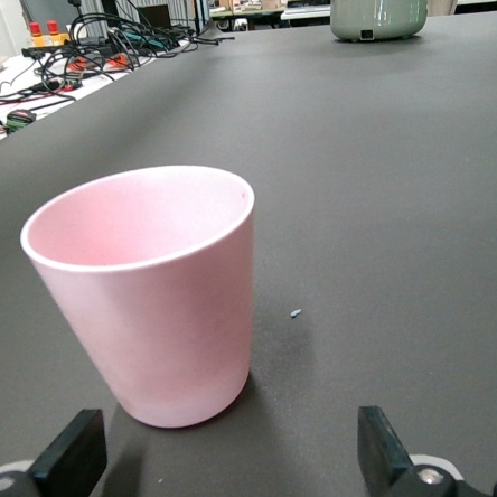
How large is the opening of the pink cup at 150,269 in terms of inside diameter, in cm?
7.1 cm
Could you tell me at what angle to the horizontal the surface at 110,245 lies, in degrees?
79°
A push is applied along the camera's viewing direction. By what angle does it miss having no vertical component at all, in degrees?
30°
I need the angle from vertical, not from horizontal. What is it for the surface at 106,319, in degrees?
9°
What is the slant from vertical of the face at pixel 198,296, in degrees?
10°
